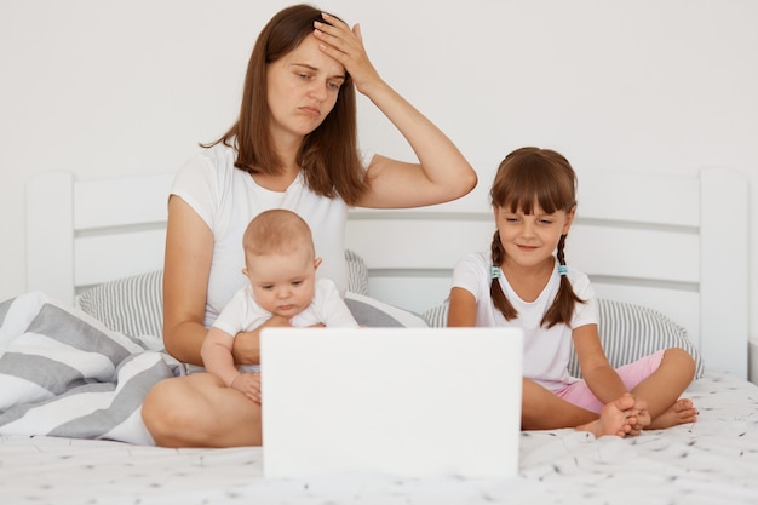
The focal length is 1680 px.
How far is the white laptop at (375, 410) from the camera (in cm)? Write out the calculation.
Edges: (261, 402), (521, 402)
Physical span ≈ 34.6 cm
Span in pixels = 521 − 261 = 260 px
Depth = focal length × physical span / span in pixels = 1680 × 34.6 / 260 = 223.6 cm
